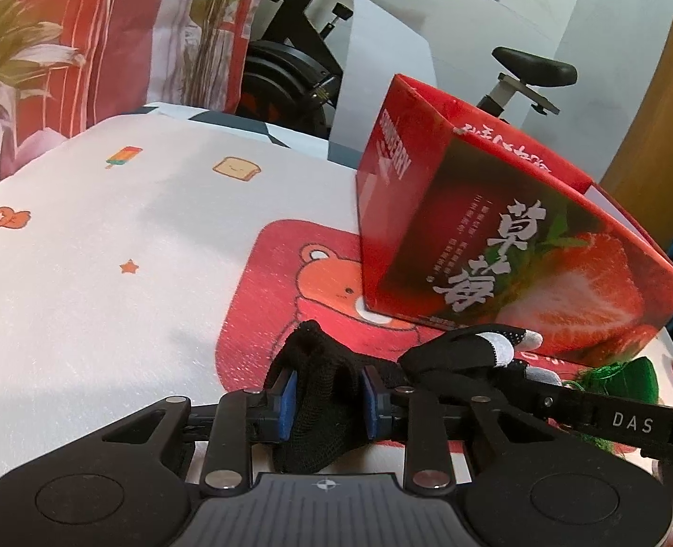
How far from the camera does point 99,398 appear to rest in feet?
0.421

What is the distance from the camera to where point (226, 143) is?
0.366m

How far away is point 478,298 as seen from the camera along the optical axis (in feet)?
0.717

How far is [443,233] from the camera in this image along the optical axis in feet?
0.621

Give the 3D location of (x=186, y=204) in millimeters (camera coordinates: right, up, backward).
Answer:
(-117, 55, -257)

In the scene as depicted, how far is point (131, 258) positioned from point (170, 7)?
0.405 metres

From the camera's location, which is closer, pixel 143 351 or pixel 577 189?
pixel 143 351

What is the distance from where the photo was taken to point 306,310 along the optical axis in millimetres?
216

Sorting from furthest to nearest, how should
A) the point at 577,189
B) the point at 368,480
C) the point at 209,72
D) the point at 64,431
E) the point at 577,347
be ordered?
the point at 209,72
the point at 577,189
the point at 577,347
the point at 64,431
the point at 368,480

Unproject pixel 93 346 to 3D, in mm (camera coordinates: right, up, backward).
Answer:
(-123, -36, -145)

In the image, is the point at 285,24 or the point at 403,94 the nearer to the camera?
the point at 403,94

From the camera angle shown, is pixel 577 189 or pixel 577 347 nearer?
pixel 577 347

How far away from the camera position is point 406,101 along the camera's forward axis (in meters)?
0.250

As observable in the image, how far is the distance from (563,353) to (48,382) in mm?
359

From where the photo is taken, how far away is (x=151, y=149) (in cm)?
31.1

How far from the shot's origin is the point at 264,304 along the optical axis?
208mm

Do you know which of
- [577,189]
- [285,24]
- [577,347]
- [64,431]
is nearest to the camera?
[64,431]

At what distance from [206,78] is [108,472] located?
27.05 inches

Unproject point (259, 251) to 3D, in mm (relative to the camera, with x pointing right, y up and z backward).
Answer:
(-54, 16, -244)

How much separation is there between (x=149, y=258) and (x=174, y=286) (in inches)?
1.19

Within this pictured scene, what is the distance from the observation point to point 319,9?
0.742 m

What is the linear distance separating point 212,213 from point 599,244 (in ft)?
0.916

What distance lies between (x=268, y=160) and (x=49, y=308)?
0.878 ft
